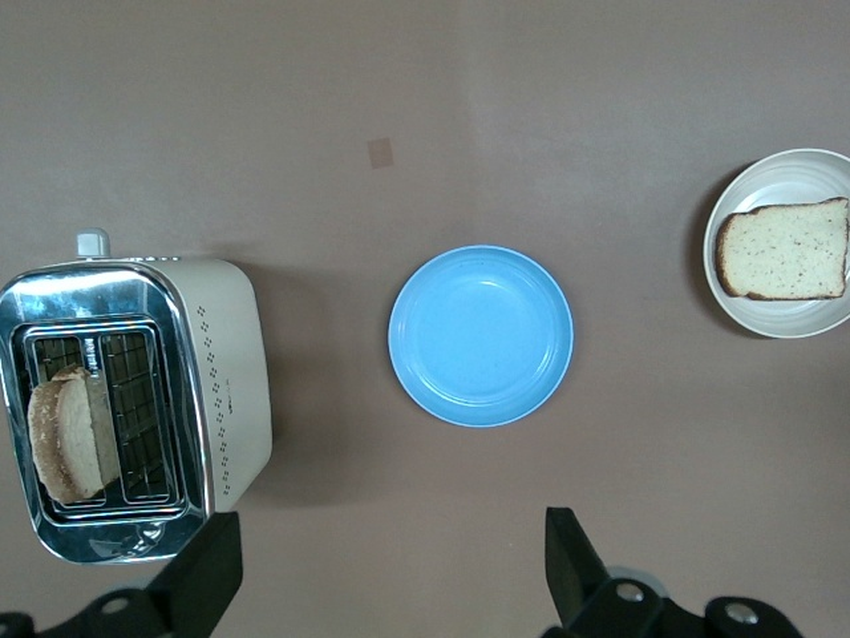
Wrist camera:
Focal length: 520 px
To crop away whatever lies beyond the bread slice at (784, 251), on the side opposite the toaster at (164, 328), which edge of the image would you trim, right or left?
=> Right
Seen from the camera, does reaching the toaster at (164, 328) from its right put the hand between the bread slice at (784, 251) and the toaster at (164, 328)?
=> Yes
